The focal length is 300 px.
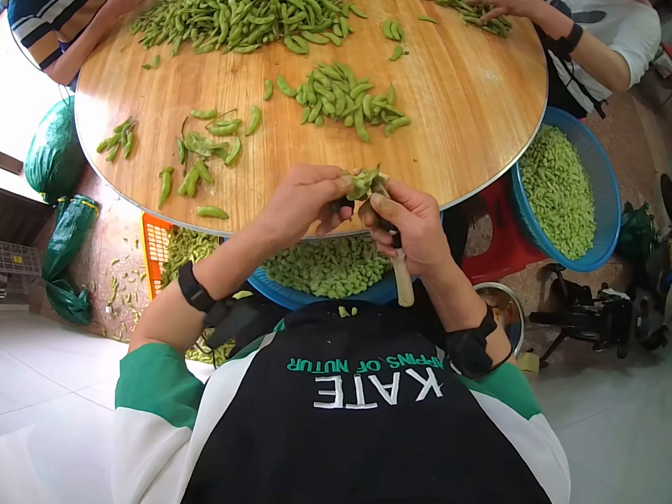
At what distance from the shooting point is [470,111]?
0.429 m

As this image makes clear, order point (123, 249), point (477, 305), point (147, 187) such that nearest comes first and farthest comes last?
point (477, 305)
point (147, 187)
point (123, 249)

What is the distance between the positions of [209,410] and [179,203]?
32.0 centimetres

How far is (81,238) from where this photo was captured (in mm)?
1148

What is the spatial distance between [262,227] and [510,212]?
687 mm

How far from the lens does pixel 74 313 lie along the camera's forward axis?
1004mm

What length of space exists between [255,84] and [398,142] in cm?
25.1

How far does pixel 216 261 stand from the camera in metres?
0.295

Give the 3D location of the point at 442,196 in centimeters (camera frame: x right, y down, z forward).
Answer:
(15.5, -7.8, 40.9)

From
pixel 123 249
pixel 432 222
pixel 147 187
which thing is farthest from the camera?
pixel 123 249

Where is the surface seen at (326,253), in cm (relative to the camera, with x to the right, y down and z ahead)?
(-2.0, 0.4, 60.4)

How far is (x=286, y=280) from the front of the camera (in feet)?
1.891

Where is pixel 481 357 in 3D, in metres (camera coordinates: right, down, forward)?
(0.182, 0.129, 0.322)

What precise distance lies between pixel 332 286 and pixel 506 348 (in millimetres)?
346

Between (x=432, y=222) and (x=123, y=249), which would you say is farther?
(x=123, y=249)

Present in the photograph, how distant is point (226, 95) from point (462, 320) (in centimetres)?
48.8

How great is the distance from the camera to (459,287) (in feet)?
1.074

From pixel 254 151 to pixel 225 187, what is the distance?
6.8 centimetres

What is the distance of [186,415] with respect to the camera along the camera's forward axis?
19.8cm

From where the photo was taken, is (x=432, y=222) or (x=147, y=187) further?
(x=147, y=187)

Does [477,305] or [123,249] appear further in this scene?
[123,249]

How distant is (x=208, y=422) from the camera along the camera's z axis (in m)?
0.179

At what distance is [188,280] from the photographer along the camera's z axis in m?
0.296
